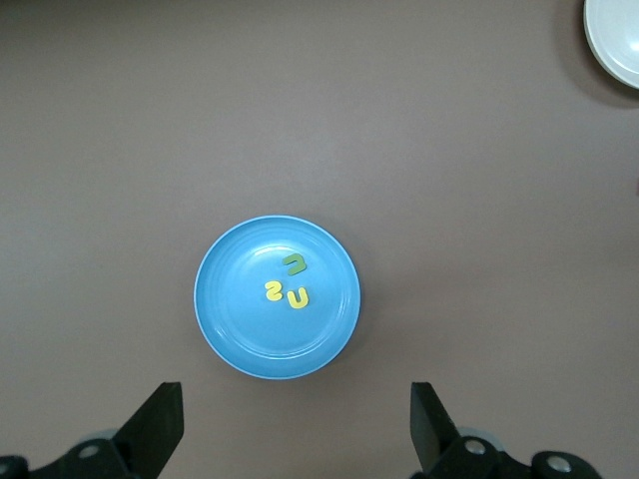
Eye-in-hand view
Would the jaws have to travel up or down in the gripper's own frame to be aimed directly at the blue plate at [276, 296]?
down
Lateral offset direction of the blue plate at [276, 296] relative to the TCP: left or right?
left
